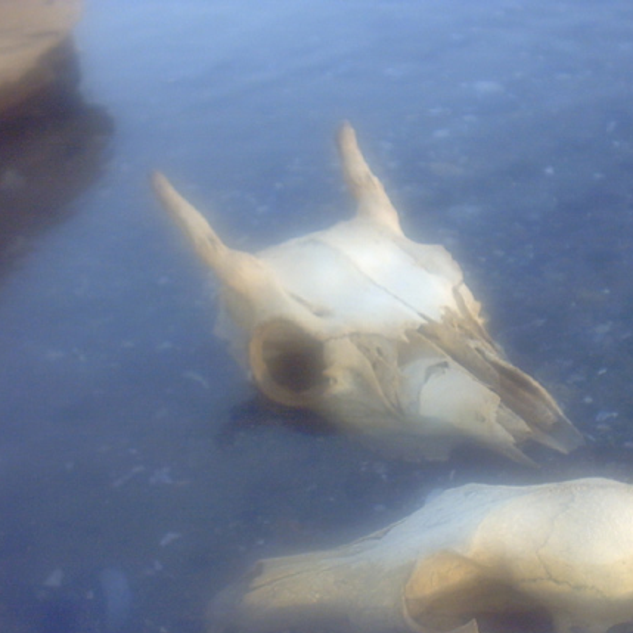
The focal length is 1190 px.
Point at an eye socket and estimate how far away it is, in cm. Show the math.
Position in the image: (474, 601)
Opposite edges: (409, 579), (555, 630)
Size in pixels = √((555 - 409)² + (630 - 579)²) = 155 px
Actual size ≈ 6.1 cm
Depth = focal length · actual size / size in pixels = 1190 · 6.1 / 155 = 46.8 cm
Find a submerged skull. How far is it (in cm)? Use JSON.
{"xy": [483, 576], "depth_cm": 47.5}
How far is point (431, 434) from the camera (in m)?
0.546
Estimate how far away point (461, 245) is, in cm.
67.8
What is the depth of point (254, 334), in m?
0.566
